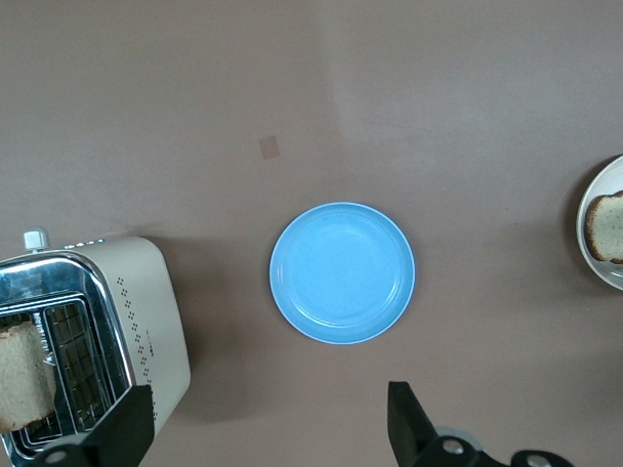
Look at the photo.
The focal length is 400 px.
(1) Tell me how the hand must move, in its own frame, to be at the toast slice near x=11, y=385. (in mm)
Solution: 271mm left; 98mm down; 214mm forward
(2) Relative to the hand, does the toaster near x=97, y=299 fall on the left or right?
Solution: left
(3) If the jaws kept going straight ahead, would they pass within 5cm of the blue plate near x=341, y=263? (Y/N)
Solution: N
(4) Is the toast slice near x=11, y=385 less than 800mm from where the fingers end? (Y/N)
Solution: Y
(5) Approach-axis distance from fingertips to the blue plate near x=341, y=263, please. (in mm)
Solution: 395mm
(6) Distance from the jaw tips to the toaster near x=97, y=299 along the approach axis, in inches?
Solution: 9.0in
